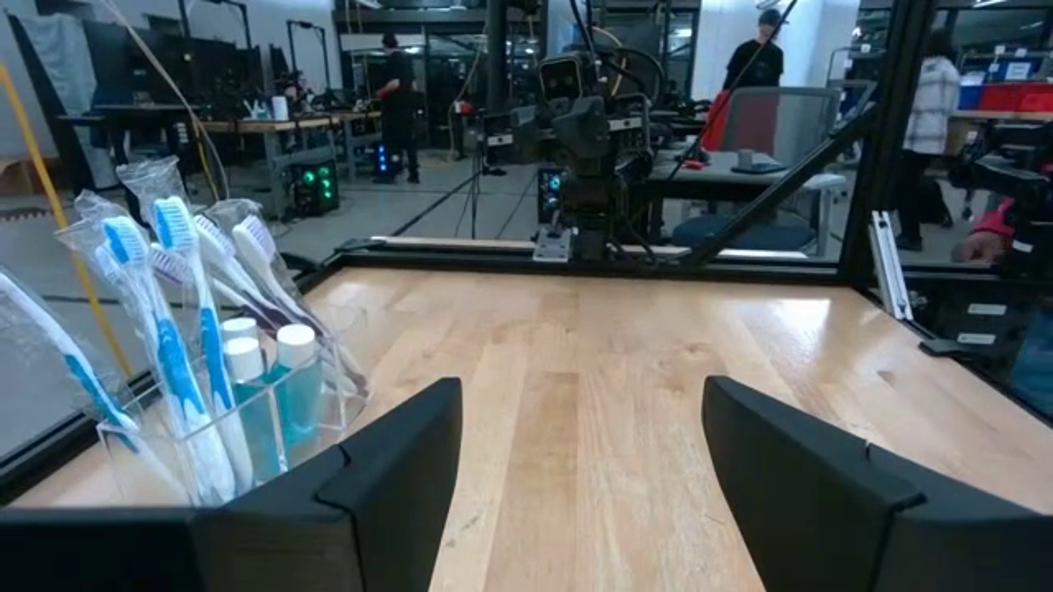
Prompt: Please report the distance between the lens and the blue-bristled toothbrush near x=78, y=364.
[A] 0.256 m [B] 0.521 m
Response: A

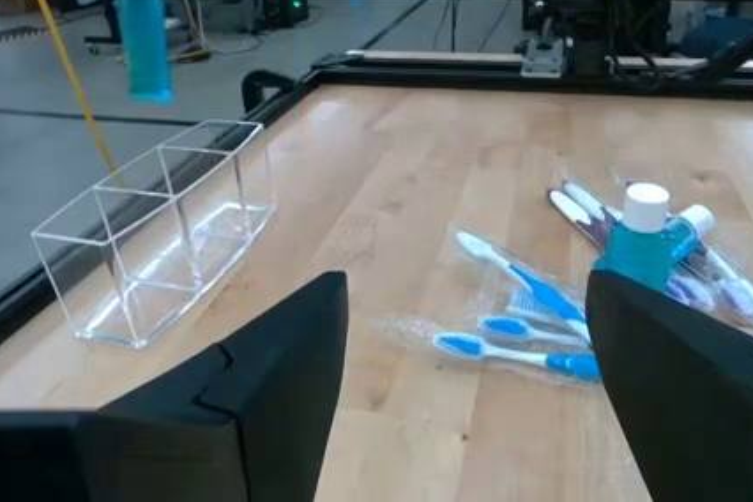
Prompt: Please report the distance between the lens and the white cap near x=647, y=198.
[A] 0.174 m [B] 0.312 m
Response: B

